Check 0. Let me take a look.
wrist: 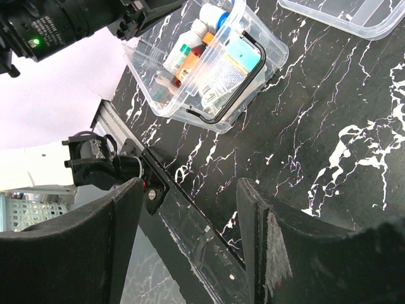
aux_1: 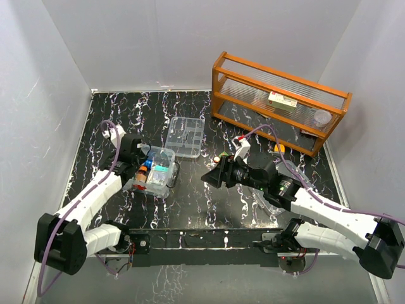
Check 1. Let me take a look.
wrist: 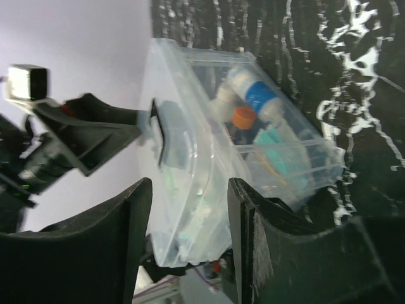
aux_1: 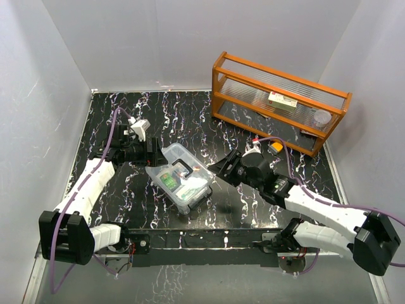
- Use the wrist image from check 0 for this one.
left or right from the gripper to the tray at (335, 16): right
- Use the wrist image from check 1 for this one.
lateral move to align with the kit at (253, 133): right 7.0 centimetres
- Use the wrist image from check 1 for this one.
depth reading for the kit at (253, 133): 29.4 centimetres
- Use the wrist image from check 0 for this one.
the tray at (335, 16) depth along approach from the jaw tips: 23.3 centimetres
